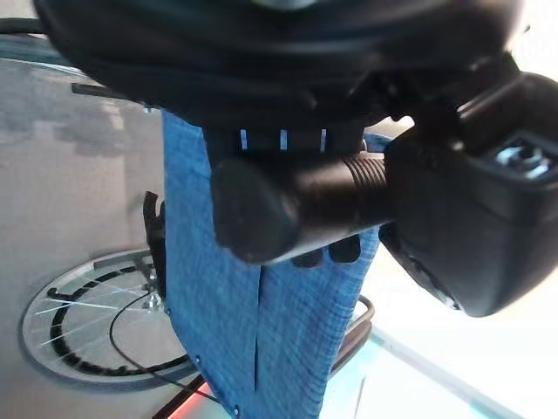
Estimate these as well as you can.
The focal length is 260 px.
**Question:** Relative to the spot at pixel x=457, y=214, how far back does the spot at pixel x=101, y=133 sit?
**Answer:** ~58.9 cm

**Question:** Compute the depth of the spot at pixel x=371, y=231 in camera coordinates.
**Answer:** ~11.4 cm

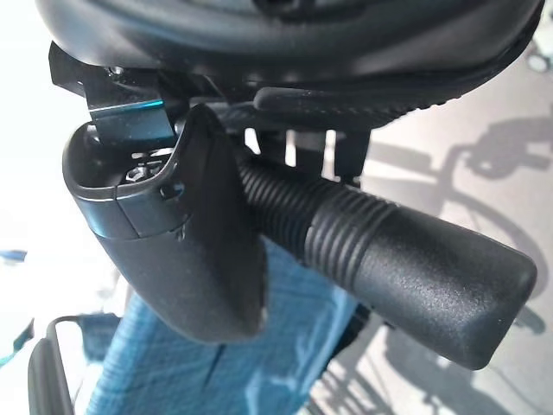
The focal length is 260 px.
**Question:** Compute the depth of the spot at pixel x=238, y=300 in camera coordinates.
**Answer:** ~8.1 cm

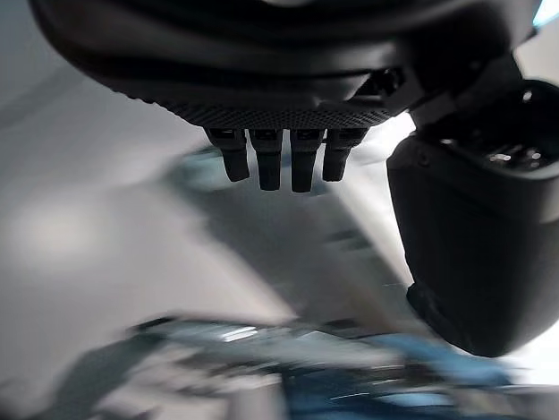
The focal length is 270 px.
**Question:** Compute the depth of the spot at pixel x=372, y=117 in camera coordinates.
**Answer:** ~7.0 cm

